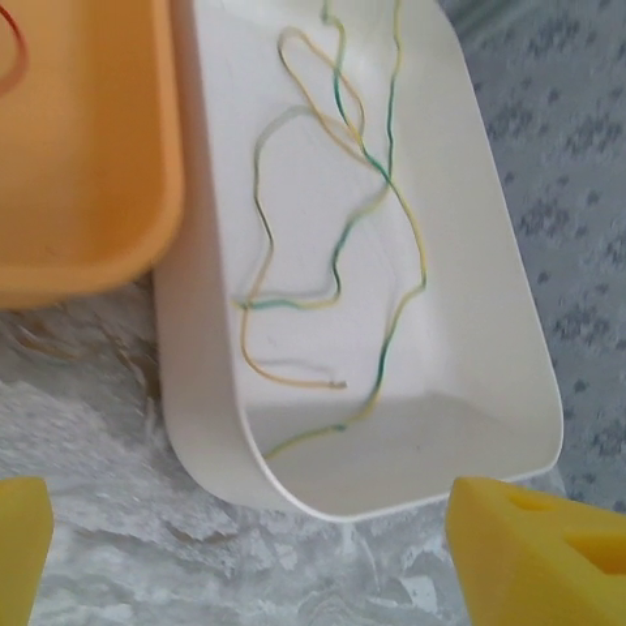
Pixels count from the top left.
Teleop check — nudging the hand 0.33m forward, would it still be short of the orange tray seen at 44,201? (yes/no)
no
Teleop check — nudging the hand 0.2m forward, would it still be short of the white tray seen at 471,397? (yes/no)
yes
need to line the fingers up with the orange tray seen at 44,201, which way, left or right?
left
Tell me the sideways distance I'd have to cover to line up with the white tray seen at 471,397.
right by 16.4cm
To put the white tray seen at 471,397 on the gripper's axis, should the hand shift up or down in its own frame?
down
